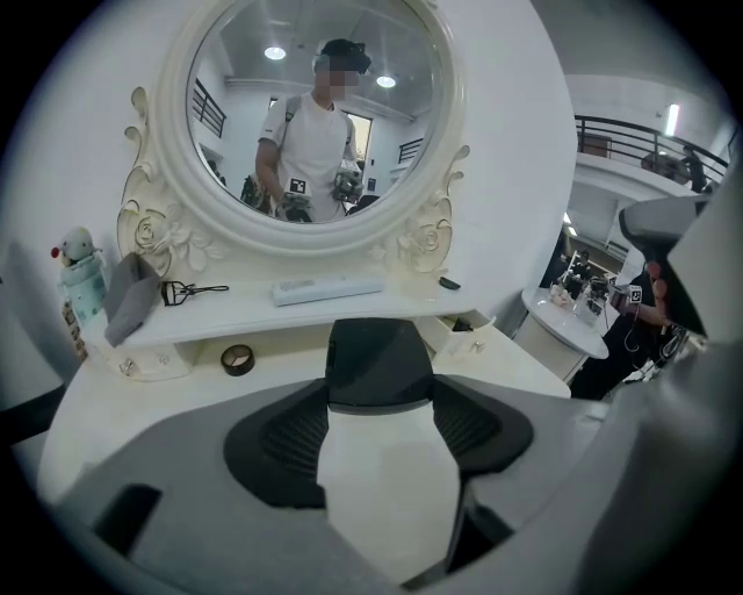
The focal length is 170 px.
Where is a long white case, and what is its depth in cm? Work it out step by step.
Location: (326, 287)
Endpoints: (271, 295), (382, 281)
Size in the image = √((382 − 271)² + (295 − 281)²) = 112 px
Real size ≈ 18.2 cm
Depth = focal length × real size / size in the image = 170 × 18.2 / 112 = 27.6 cm
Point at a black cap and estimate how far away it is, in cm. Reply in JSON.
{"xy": [449, 284], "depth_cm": 41.0}
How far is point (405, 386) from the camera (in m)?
0.084
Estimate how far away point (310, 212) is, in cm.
28.4
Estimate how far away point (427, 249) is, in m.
0.364
